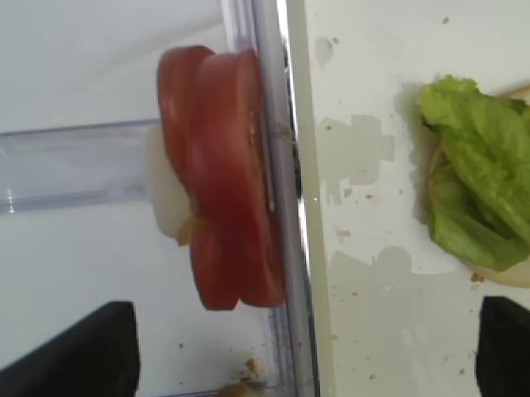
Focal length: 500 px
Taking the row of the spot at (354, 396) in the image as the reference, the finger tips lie above it.
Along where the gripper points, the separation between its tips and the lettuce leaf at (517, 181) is 6.9 cm.
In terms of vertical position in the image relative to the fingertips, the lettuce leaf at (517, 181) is further up.
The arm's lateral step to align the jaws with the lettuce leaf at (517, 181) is 7.6 cm to the right.
